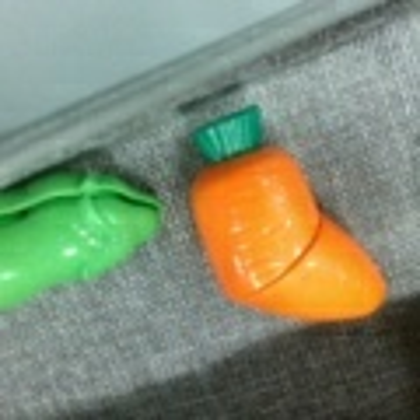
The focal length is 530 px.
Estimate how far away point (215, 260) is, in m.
0.15
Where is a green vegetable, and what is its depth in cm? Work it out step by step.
Position in the image: (71, 232)
Edge pixels: (51, 176), (88, 278)
Size in pixels = sqrt((88 - 51)^2 + (278 - 176)^2) = 109 px
Physical size: about 3.0 cm
Depth = focal length * physical size / size in pixels = 530 * 3.0 / 109 = 14.6 cm
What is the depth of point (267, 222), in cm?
14.0
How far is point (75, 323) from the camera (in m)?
0.18
